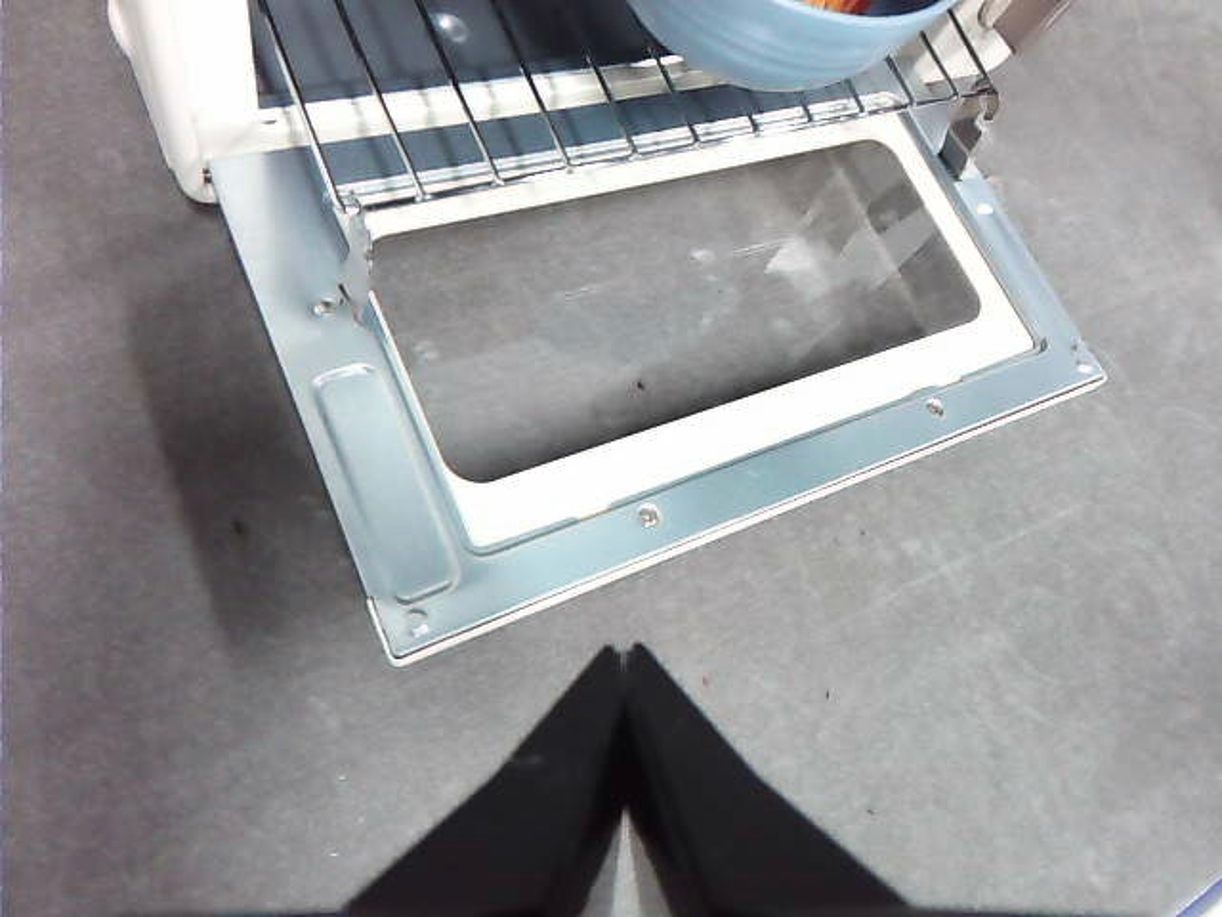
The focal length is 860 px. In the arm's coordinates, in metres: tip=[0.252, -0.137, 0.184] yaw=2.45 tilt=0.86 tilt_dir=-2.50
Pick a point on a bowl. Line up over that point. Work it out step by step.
Bowl: pixel (783, 42)
Going straight down, the gripper lands at: (489, 794)
Gap right in the picture ~ 0.059 m
Gap up in the picture ~ 0.198 m
Picture right, in the arm's axes = (cos(yaw), sin(yaw)) = (cos(2.45), sin(2.45)) = (-0.770, 0.638)
Picture up, in the arm's axes = (-sin(yaw), cos(yaw)) = (-0.638, -0.770)
Move = gap right * picture right + gap up * picture up = 0.059 * (-0.770, 0.638) + 0.198 * (-0.638, -0.770) = (-0.172, -0.115) m
New position = tip + move = (0.252, -0.137) + (-0.172, -0.115) = (0.080, -0.252) m
Distance to move = sqrt((-0.172)**2 + (-0.115)**2) = 0.207 m
Lined up already (within 0.02 m)? 0.207 >= 0.02, so no
